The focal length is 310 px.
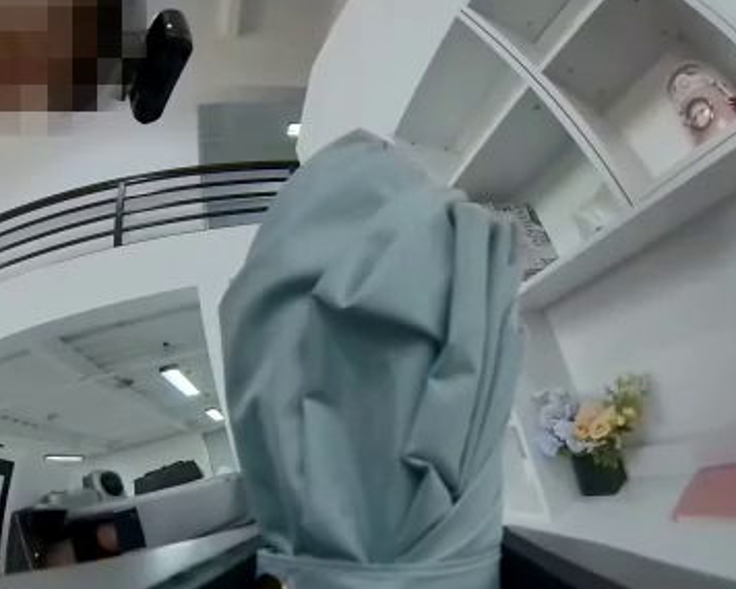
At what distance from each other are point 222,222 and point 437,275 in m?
2.846

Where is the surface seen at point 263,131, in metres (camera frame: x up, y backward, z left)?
(1.955, -3.569, 1.230)

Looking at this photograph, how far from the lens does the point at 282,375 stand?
0.269 ft

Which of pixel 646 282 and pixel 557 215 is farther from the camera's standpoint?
pixel 557 215

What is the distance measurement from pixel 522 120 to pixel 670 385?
0.644 metres

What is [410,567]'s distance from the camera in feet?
0.188

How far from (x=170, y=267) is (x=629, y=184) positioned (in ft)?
7.439

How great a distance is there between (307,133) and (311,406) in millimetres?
2893

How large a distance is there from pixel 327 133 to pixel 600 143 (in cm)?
203.2

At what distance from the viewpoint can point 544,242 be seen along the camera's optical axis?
0.743 m

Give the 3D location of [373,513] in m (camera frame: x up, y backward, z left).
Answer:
(-0.055, -0.067, 0.000)

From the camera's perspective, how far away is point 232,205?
2.644m

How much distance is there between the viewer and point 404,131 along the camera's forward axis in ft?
3.070

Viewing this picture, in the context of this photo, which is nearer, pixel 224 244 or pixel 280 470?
pixel 280 470

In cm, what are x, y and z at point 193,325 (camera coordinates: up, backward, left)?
(-23.2, -268.2, 159.8)

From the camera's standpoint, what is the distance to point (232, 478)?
0.127m

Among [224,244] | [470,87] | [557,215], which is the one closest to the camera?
[557,215]

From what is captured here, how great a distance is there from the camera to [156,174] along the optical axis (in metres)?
2.520

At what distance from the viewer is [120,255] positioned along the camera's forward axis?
1.859 meters

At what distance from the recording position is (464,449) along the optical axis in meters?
0.070

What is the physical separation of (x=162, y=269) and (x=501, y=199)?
2011 mm

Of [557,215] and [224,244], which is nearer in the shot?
[557,215]

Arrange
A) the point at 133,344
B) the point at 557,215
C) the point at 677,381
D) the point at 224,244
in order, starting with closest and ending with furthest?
the point at 677,381 → the point at 557,215 → the point at 224,244 → the point at 133,344
